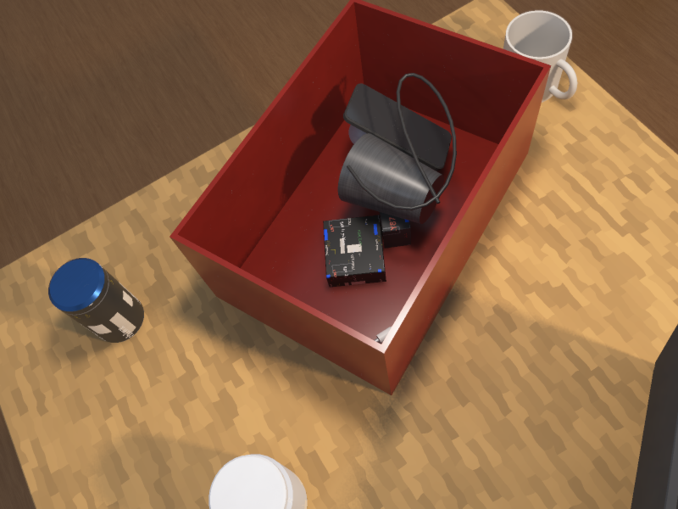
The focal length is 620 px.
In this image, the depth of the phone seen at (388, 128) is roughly 31 inches.
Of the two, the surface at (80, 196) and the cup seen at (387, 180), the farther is the surface at (80, 196).
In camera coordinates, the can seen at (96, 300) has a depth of 28 inches.
